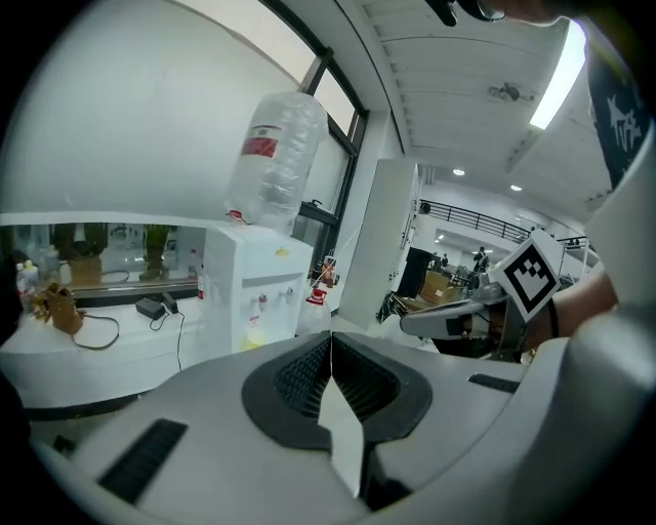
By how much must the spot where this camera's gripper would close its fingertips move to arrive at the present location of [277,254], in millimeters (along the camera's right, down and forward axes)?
(-160, -74, 335)

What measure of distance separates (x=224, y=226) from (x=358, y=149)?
1856 millimetres

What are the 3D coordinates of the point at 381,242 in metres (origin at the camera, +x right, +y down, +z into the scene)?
(0.550, -0.200, 1.551)

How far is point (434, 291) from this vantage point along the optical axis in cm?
225.7

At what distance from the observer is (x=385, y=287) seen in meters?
1.642

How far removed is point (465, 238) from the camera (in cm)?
564.9

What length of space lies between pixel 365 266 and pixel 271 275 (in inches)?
52.15

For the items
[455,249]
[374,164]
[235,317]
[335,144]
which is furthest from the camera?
[455,249]

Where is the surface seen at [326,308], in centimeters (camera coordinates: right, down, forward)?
(-1.5, 32.1, 104.4)

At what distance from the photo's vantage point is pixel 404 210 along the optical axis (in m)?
1.423

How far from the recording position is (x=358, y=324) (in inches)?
67.09

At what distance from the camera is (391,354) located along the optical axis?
71 millimetres

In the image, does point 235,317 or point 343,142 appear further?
point 343,142

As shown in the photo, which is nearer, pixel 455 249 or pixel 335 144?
pixel 335 144

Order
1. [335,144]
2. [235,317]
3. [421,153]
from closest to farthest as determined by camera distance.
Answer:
[235,317] → [335,144] → [421,153]

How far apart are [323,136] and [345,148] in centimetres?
128.9

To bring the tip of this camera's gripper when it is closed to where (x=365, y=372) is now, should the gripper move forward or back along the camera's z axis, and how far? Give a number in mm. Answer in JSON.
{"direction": "back", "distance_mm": 40}

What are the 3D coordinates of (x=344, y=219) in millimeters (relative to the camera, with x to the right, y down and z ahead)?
(188, -486, 1751)

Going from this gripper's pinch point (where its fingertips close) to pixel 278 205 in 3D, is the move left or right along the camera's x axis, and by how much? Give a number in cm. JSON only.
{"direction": "left", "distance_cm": 16.3}

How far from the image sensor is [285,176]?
426mm

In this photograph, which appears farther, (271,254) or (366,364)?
(271,254)

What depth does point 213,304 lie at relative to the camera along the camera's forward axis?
450 mm

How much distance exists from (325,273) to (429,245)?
6.255ft

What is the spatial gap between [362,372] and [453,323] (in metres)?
0.146

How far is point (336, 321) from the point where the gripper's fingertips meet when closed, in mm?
1701

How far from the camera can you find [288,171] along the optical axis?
1.401ft

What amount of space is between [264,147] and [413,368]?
0.541 meters
